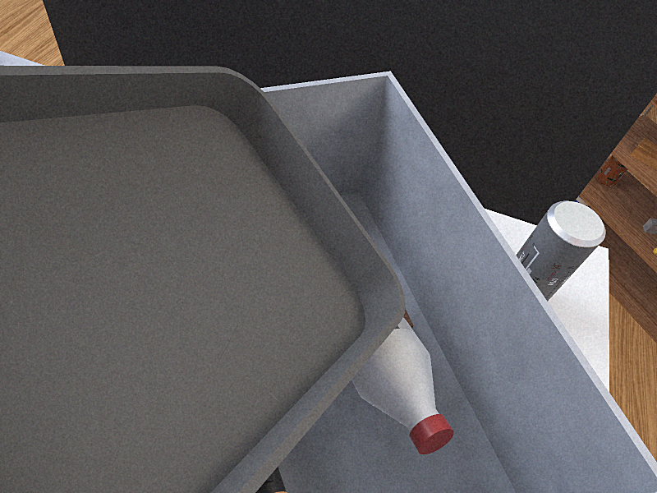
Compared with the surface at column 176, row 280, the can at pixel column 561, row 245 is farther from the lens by 15.1 centimetres.
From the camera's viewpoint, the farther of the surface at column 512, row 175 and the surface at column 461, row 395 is the surface at column 512, row 175.
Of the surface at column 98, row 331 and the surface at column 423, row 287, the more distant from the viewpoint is the surface at column 423, row 287.
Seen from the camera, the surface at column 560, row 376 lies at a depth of 35.6 centimetres.
